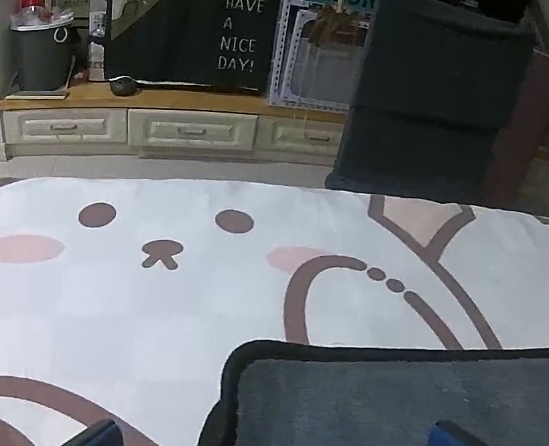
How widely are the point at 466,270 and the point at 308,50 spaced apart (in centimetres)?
157.4

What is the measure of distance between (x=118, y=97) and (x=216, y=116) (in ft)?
1.225

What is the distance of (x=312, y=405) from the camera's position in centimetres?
20.2

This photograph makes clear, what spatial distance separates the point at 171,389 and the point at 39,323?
0.257ft

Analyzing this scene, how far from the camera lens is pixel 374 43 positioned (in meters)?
0.884

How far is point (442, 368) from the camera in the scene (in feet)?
0.763

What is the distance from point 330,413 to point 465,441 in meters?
0.089

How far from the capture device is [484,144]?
107.6 centimetres

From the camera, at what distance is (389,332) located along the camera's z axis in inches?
10.23

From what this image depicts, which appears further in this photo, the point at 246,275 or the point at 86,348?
the point at 246,275

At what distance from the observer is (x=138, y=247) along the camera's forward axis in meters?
0.286

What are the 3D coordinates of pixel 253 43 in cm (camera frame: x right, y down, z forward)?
(-7.8, -66.9, 177.5)

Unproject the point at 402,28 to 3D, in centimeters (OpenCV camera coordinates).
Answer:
(23.5, -37.3, 87.4)

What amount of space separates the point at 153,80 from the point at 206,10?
334 millimetres

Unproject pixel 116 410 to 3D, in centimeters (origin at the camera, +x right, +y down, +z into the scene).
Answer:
(-6.8, 7.8, 19.5)

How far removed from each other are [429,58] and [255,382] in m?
0.877

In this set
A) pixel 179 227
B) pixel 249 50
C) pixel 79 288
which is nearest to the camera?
pixel 79 288

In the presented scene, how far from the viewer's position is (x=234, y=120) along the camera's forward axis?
1847 mm

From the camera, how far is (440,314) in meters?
0.280

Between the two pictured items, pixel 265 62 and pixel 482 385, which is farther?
pixel 265 62

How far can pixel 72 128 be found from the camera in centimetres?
177.4

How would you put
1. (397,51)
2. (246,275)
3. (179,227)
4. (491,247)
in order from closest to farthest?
(246,275)
(179,227)
(491,247)
(397,51)

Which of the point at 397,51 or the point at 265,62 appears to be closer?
the point at 397,51
